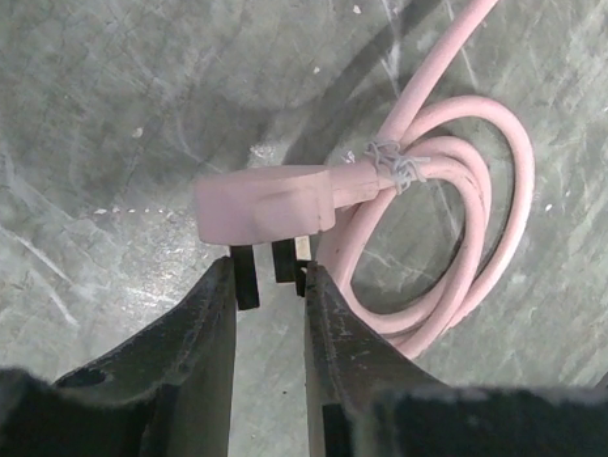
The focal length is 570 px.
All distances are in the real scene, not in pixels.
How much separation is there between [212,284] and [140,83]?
0.240 feet

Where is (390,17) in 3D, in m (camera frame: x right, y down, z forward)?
(0.028, -0.069, 0.184)

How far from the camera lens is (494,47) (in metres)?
0.204

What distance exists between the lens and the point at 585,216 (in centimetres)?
25.6

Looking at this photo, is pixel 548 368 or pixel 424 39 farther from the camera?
pixel 548 368

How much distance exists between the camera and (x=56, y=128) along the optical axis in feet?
0.516

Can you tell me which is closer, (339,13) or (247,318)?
(247,318)

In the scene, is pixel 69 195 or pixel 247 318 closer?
pixel 247 318

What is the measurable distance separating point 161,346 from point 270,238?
0.152 ft

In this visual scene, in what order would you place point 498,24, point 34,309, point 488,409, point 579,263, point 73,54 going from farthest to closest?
point 579,263 → point 498,24 → point 34,309 → point 73,54 → point 488,409

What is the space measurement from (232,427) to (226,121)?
112 mm

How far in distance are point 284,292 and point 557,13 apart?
0.146 meters

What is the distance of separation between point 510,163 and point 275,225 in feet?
0.441

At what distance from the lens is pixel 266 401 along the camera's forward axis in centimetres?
22.1

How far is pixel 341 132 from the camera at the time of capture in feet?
0.631

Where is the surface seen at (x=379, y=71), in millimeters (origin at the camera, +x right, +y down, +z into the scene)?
(26, -53, 189)

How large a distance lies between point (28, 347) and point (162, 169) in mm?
71

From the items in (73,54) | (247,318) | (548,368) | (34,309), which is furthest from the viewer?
(548,368)

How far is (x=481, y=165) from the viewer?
0.673ft

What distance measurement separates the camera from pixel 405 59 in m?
0.191

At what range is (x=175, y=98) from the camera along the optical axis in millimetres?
167

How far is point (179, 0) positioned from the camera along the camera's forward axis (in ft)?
0.515

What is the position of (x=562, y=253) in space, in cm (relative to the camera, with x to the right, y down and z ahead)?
(11.8, 1.1, 25.9)
